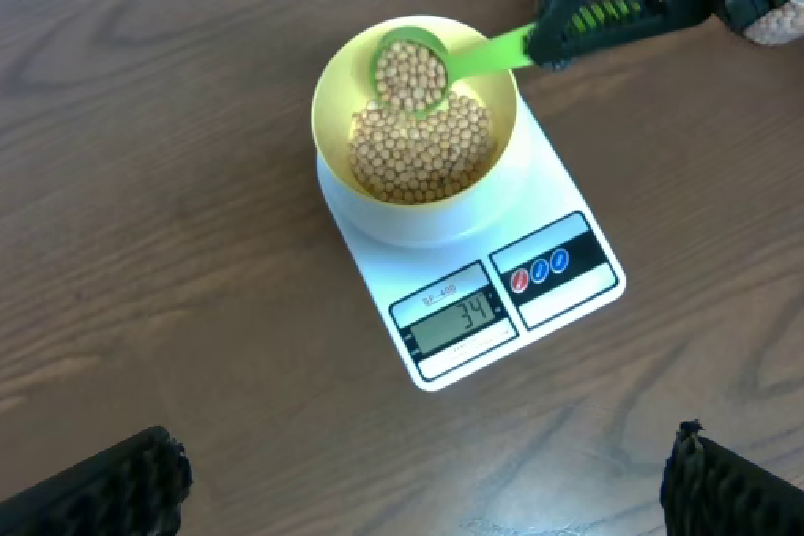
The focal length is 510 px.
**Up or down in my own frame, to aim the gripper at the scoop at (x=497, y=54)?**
To aim directly at the scoop at (x=497, y=54), the end effector must shift, in its own frame, up.

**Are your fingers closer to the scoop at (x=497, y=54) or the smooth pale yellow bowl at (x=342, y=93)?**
Nearer: the scoop

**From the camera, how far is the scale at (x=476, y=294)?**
About 12.9 inches from the camera.

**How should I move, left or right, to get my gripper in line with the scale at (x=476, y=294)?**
Right.

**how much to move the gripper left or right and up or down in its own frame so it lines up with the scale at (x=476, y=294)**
It's 1.2 inches to the right and 3.1 inches down in the gripper's frame.

